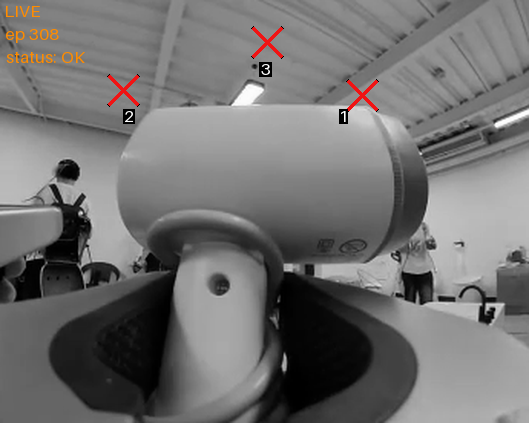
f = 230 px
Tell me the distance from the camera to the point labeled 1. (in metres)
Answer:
2.65
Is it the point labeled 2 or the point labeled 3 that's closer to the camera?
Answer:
point labeled 3
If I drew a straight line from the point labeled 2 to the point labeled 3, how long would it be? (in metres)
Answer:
2.08
